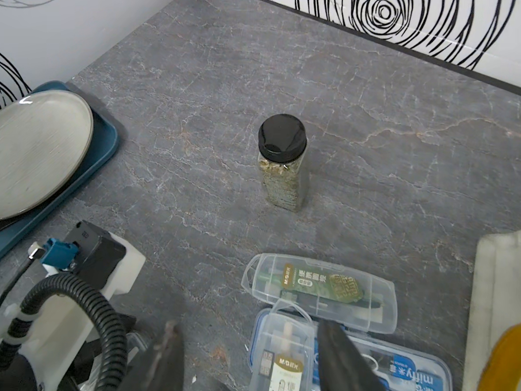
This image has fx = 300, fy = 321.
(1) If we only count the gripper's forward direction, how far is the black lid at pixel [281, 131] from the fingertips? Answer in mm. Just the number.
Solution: 182
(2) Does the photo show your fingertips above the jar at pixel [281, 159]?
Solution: No
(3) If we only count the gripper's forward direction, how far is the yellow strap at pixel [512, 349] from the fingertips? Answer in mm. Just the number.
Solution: 54
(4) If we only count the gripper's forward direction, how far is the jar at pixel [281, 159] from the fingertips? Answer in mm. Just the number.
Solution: 168
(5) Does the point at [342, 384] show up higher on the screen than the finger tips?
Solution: No
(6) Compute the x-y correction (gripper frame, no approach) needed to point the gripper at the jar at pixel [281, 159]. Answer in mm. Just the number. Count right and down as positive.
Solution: 24, 21
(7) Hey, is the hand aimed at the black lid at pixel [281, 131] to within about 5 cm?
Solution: Yes
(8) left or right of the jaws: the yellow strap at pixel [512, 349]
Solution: right
